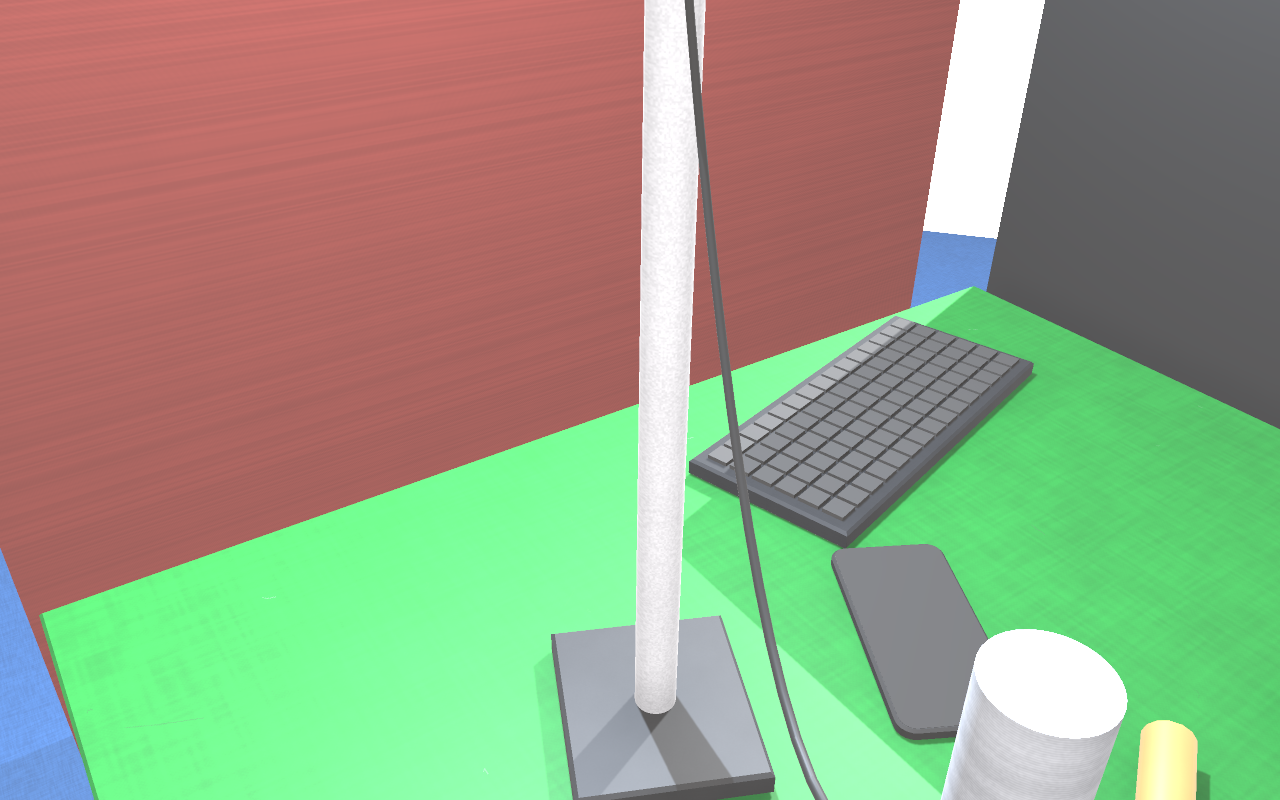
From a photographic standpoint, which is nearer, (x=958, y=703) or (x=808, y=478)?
(x=958, y=703)

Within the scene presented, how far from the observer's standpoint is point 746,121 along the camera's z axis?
2.947 feet

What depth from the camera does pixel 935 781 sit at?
54.9cm

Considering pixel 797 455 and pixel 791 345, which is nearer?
pixel 797 455

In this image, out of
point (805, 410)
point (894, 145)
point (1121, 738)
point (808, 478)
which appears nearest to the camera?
point (1121, 738)

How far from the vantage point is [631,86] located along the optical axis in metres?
0.817

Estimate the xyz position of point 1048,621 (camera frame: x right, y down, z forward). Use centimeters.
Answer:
(24.7, 13.4, 65.0)

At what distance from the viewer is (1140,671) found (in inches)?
24.23

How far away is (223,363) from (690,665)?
380 millimetres

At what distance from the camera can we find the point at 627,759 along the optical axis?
1.770 ft

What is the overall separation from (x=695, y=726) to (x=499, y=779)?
104mm

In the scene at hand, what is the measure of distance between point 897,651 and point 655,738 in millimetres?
157

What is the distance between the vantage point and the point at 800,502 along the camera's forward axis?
724 millimetres

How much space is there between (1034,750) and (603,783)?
40.3 cm

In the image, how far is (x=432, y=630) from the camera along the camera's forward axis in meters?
0.636

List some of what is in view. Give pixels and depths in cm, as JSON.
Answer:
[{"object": "phone", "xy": [912, 633], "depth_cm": 62.8}]

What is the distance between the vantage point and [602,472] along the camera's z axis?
0.775m

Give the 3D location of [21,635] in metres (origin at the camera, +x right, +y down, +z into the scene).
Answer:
(-1.021, 0.389, 1.770)
